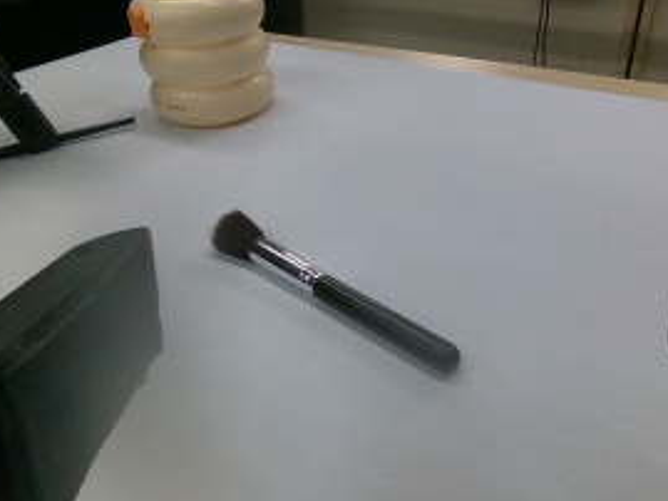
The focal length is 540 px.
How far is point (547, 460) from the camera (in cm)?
18.0
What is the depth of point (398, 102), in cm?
45.5
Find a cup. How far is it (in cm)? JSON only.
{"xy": [194, 18], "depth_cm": 38.2}
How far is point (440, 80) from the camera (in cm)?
49.6
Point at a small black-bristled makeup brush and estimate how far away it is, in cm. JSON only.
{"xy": [242, 241], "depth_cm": 27.7}
